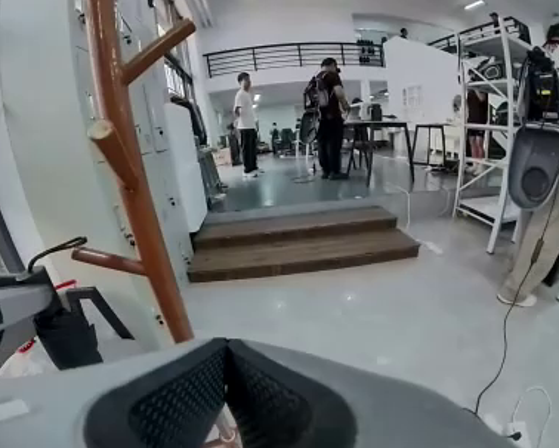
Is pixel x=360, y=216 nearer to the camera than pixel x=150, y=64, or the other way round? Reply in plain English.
Looks like pixel x=150, y=64.
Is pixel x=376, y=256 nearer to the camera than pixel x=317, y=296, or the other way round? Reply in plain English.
Looks like pixel x=317, y=296.
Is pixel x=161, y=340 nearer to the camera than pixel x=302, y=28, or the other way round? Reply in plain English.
Looks like pixel x=161, y=340.
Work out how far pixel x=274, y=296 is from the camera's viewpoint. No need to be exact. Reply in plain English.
Maybe 1.4 metres.
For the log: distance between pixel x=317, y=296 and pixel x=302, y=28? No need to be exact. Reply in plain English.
It's about 6.7 metres.
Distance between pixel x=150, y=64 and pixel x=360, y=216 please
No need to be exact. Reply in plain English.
About 2.0 metres.
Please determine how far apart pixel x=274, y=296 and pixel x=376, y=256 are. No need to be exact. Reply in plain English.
About 0.8 metres, straight-line.
